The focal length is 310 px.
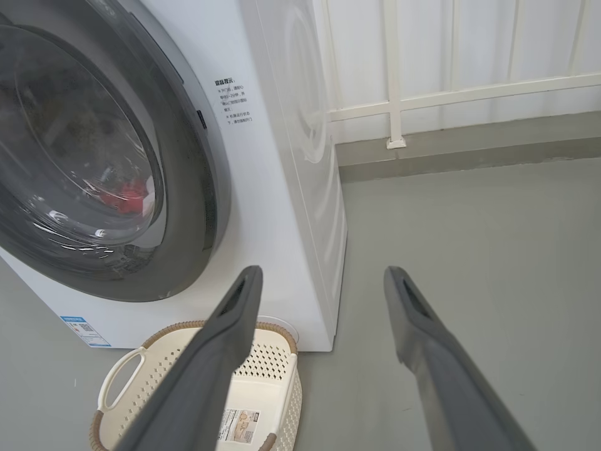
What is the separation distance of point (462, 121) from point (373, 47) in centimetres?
46.2

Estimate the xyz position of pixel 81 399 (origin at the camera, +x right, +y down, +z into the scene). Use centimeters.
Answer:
(-47.8, 38.1, 66.5)

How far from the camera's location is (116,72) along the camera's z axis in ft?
1.024

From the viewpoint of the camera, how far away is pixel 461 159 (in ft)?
3.388

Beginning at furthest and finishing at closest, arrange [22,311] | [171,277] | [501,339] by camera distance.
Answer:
[22,311], [501,339], [171,277]

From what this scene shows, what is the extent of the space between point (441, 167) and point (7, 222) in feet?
3.774

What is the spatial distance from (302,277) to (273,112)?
0.248 m

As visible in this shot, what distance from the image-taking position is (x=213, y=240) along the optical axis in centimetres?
40.4

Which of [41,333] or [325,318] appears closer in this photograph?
[325,318]

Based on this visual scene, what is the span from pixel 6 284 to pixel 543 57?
2133 mm

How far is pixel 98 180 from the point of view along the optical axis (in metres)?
0.555

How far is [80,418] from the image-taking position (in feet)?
2.041

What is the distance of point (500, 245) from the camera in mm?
726

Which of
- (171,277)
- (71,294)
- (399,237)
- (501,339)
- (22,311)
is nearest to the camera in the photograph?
(171,277)

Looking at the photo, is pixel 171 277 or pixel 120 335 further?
pixel 120 335

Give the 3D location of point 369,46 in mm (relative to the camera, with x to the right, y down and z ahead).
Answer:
(234, -613, 1028)

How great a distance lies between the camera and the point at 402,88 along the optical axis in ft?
3.615

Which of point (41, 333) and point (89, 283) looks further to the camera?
point (41, 333)

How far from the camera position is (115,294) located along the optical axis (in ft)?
1.711

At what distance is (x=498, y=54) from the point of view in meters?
0.978

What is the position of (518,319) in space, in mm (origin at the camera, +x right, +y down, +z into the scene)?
(418, 180, 562)

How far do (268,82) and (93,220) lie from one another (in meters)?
0.410

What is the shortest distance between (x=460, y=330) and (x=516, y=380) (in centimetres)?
11.9
